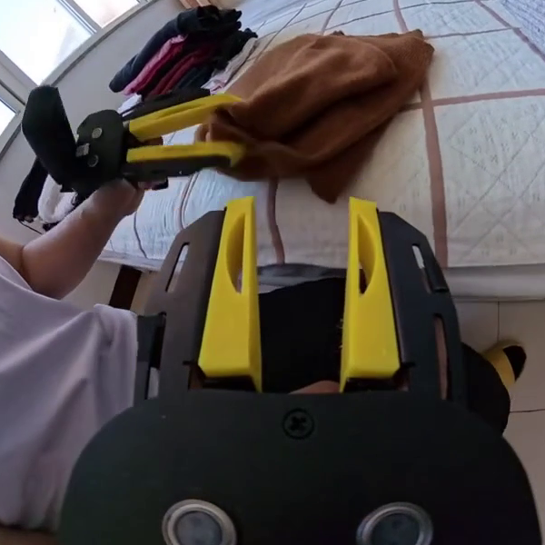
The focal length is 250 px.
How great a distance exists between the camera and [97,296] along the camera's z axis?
55.97 inches

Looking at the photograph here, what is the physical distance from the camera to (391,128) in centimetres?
22.4

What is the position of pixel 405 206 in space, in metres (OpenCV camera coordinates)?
(0.124, -0.059, 0.210)

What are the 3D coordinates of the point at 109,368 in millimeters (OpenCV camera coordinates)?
(-211, 128, 285)

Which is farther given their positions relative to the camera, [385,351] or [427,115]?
[427,115]

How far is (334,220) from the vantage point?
0.26m

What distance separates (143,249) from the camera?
0.54m

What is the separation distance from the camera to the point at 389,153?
22.0cm

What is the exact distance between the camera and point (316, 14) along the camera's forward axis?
19.50 inches

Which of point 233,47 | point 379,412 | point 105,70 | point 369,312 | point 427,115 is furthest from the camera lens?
point 105,70

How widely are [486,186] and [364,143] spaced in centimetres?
13.5

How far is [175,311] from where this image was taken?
7.8 centimetres

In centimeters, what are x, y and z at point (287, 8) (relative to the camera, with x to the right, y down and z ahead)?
(2.2, -107.0, 67.6)

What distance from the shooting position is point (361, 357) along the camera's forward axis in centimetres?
6.4

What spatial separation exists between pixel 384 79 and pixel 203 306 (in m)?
0.28

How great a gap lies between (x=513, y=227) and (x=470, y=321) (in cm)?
57.4

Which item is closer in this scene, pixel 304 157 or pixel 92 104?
pixel 304 157

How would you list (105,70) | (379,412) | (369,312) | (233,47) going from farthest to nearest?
(105,70), (233,47), (369,312), (379,412)

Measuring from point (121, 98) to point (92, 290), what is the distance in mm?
1195

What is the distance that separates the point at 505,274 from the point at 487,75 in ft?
0.77

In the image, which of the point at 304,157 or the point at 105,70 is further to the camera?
the point at 105,70

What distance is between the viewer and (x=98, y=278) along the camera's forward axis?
1418mm

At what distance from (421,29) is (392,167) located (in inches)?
13.10
